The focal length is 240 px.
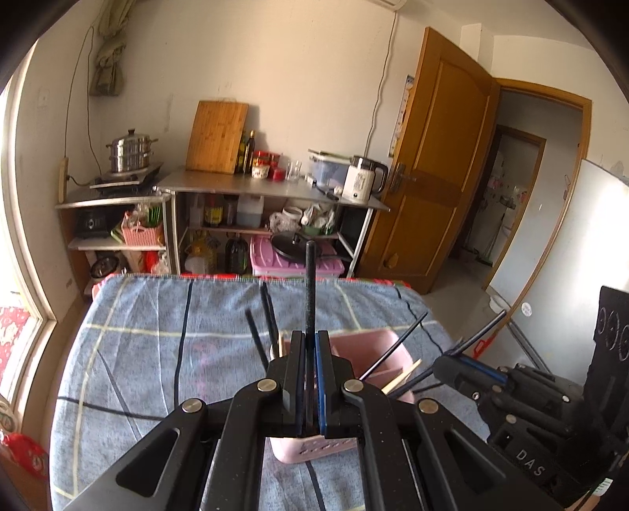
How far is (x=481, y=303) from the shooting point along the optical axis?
2.125 metres

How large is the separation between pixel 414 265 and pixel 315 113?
1.290 metres

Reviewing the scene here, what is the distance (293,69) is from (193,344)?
151.9 cm

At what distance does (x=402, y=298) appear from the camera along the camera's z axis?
0.575 metres

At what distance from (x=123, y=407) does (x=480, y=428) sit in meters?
0.575

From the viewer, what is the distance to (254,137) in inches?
49.45

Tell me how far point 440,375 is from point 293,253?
119.6 centimetres

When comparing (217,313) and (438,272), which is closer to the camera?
(217,313)

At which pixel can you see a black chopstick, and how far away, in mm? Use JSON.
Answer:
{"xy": [311, 287], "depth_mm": 130}

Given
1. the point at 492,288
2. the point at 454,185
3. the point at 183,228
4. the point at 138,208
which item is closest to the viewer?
the point at 138,208

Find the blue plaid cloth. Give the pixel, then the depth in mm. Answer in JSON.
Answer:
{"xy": [138, 354], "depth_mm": 296}

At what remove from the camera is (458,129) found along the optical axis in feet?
3.702

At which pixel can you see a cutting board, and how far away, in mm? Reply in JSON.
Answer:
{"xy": [216, 138], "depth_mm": 1150}

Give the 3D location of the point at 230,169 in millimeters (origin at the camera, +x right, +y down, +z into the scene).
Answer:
(-475, -616, 1257)

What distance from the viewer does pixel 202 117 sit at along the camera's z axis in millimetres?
1071

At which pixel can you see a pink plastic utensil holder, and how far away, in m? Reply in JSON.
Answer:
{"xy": [356, 346], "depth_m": 0.269}

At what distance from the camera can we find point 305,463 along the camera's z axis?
0.774 feet

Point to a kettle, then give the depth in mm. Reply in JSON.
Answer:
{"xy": [362, 179], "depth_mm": 1124}

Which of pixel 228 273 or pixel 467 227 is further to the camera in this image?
pixel 467 227

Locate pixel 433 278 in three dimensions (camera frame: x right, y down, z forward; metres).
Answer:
(1.033, 0.026, 1.879)

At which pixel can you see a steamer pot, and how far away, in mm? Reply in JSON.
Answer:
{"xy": [130, 155], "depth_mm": 838}

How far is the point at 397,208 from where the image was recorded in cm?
138.3

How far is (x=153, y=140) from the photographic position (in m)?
0.908
